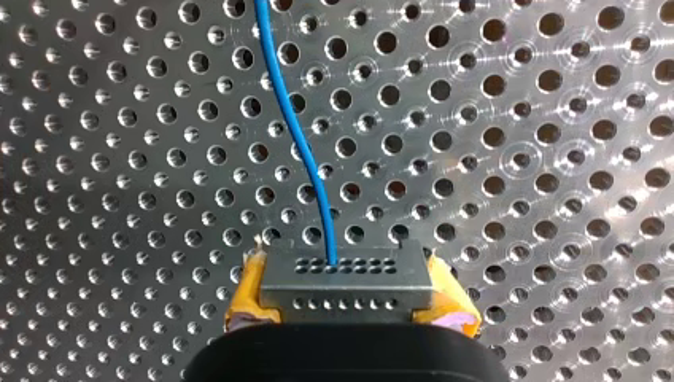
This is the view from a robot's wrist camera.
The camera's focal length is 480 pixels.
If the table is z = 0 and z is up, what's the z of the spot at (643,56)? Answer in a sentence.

Its height is 0.0 centimetres.

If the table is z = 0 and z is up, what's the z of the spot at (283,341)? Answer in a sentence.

It's 13.2 centimetres up.

